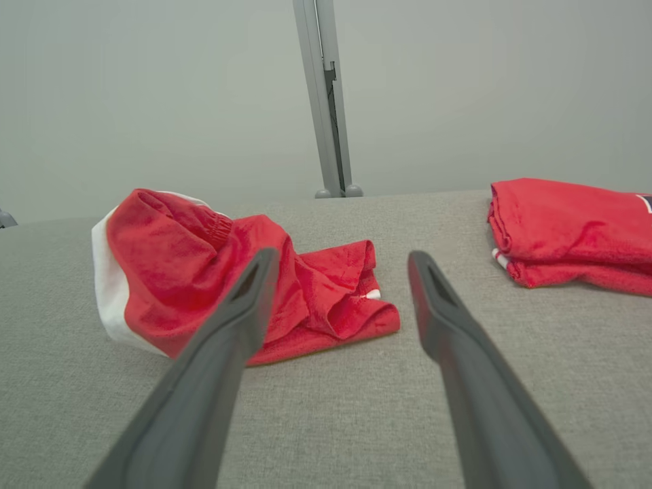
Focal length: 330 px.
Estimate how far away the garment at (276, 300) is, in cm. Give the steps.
Real size ≈ 19.8 cm
Edges: (93, 255), (396, 330)
Apparent size = √((396 − 93)² + (330 − 255)²) = 312 px
Depth = focal length × real size / apparent size = 330 × 19.8 / 312 = 20.9 cm
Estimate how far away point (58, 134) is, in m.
0.741
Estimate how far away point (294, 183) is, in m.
0.735
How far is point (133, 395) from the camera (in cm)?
22.4
